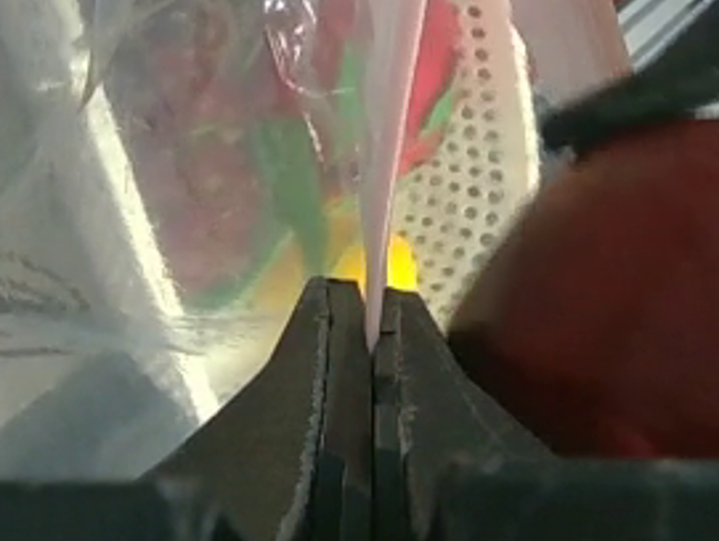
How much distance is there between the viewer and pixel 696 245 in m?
0.110

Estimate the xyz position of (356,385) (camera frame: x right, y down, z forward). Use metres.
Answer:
(0.000, 0.011, 0.104)

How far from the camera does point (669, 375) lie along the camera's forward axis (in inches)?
4.20

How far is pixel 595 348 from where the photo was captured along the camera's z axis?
0.367 ft

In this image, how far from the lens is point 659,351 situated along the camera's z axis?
0.108m

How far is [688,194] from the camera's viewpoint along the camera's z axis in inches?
4.49

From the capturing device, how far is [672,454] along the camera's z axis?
0.345 ft

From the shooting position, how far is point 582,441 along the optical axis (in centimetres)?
11.1

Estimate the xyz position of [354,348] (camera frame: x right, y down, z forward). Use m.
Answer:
(-0.001, 0.008, 0.115)

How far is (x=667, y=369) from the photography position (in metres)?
0.107

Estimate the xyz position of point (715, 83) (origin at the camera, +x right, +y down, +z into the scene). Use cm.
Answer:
(4.9, -2.6, 13.9)

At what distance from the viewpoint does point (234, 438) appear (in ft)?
0.294
